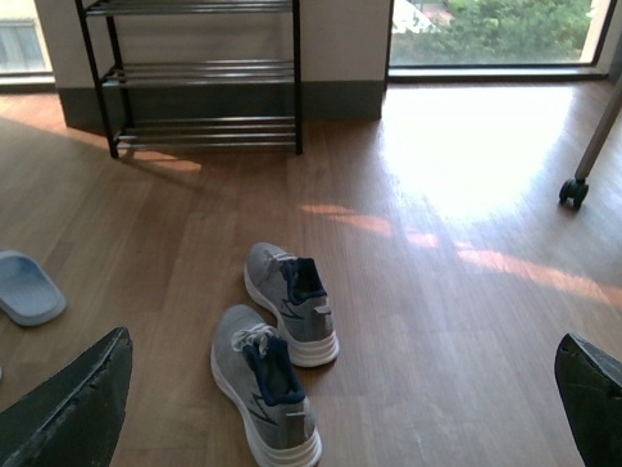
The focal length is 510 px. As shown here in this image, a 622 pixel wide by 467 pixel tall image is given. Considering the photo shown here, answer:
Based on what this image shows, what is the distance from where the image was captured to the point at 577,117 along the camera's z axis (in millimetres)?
1615

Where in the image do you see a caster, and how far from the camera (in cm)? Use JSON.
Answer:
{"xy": [573, 190], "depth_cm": 112.8}

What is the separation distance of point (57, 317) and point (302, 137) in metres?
0.788

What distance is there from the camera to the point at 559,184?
1.225 metres

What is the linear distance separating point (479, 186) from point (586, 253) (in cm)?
30.2

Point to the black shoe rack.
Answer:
(194, 32)

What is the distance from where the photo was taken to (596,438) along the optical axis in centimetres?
8.6

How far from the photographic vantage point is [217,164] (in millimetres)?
1305

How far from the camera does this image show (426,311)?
0.843 m

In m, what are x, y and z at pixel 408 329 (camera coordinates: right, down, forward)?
(0.154, 0.151, 0.810)

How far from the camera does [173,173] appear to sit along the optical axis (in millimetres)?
1259

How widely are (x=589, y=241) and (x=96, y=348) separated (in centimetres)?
110.0

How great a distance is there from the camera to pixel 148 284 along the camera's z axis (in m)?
0.896

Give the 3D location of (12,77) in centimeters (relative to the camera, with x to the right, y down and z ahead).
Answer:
(-105.8, -55.2, 177.4)

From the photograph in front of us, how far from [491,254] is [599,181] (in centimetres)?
46.6

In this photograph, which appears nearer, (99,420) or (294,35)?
(99,420)

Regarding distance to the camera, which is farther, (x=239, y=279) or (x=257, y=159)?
(x=257, y=159)

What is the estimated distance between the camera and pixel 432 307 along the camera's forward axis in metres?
0.852

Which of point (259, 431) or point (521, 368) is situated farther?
point (521, 368)
